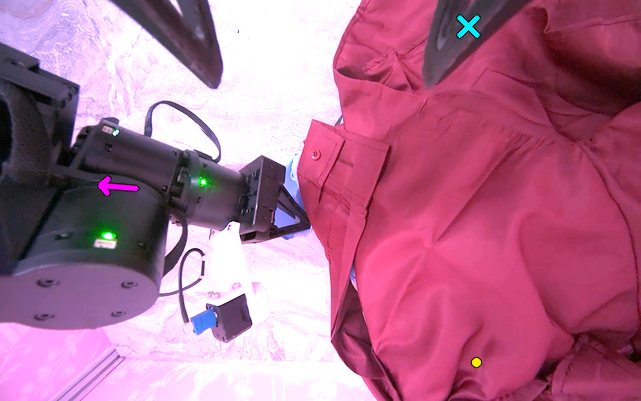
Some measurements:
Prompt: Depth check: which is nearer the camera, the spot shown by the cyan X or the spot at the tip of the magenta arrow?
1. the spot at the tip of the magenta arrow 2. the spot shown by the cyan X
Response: 2

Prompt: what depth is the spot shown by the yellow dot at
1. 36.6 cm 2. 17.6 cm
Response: 2

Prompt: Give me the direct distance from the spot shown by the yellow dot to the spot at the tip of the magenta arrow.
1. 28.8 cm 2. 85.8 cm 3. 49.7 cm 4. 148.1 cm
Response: 1

